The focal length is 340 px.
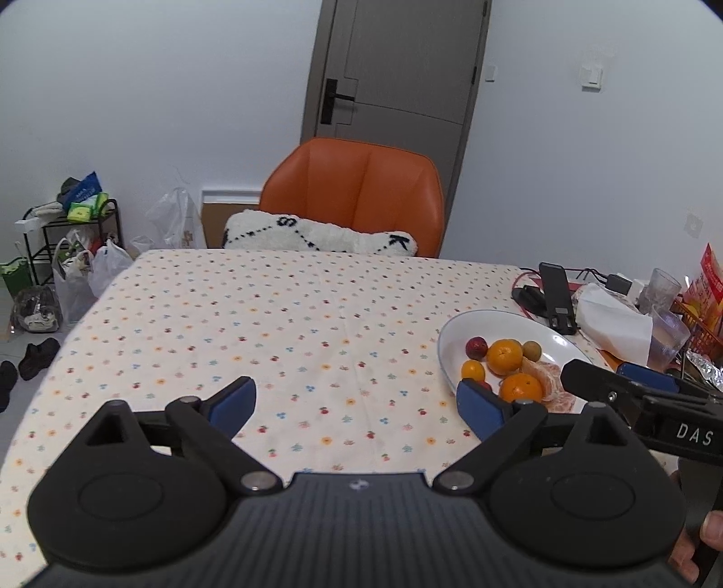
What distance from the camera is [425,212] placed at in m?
0.760

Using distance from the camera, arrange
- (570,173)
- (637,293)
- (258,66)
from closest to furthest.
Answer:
(637,293) < (570,173) < (258,66)

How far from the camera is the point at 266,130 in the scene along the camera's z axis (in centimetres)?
143.8

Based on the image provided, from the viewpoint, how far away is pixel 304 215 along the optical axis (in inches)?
33.70

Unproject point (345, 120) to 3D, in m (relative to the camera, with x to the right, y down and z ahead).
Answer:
(-0.065, -0.893, 1.476)

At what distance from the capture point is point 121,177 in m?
1.356

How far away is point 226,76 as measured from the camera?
123.9 cm

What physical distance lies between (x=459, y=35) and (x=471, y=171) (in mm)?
779

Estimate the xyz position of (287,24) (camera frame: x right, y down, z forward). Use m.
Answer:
(-0.337, -1.311, 1.154)

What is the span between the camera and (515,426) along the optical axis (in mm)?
79

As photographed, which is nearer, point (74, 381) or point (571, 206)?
point (74, 381)

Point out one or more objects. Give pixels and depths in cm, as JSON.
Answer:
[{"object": "fruits", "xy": [505, 366], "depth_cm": 32.1}, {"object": "white plate", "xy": [455, 330], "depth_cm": 35.3}, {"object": "dotted worktop", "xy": [271, 326], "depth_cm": 36.3}]

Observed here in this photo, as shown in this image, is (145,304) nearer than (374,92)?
Yes

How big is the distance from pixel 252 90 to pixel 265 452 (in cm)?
161.5

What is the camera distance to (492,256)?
146.3 cm

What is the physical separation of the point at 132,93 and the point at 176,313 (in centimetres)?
159.8

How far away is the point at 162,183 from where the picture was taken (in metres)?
1.444

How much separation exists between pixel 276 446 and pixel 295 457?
0.017m
